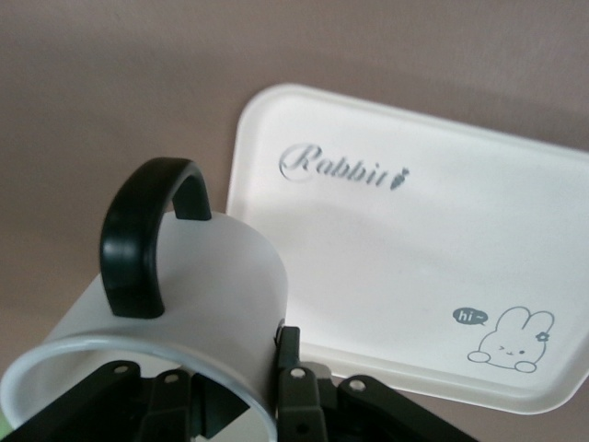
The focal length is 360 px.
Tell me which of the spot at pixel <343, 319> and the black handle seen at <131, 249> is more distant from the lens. spot at pixel <343, 319>
